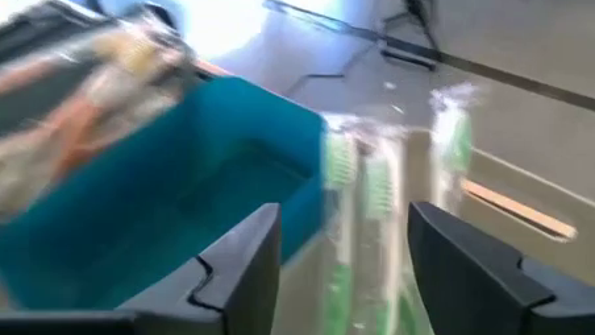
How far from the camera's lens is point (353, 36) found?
78.13 inches

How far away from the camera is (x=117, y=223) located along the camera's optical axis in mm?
295

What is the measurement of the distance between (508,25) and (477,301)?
2148mm

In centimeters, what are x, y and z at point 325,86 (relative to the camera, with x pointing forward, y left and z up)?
(176.0, -11.9, 33.8)

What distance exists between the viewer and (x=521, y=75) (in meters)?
1.645

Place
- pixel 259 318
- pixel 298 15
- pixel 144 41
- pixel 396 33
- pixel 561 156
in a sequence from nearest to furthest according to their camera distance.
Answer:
pixel 259 318 < pixel 144 41 < pixel 561 156 < pixel 396 33 < pixel 298 15

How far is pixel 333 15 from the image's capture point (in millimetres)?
2133

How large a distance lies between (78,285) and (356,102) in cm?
147.4

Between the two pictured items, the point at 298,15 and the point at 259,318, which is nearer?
the point at 259,318

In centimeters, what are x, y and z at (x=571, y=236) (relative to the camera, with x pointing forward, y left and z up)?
(19.0, -12.4, -3.1)

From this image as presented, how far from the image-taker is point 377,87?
1708mm

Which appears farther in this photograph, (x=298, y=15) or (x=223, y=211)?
(x=298, y=15)

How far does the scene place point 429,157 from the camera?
0.661 feet

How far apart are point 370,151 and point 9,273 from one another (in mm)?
203

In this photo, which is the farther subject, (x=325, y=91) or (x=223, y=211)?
(x=325, y=91)

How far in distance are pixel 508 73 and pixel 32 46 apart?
1661 mm

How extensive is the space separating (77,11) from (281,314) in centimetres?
50.3

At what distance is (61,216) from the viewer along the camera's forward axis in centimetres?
26.3

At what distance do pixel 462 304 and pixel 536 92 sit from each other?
1.767m

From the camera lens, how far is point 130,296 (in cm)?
27.5

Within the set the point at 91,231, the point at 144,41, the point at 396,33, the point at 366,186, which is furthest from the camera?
the point at 396,33

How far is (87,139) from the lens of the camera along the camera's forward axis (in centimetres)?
31.2

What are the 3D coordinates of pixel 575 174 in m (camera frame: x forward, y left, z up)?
(1.310, -0.877, -0.023)
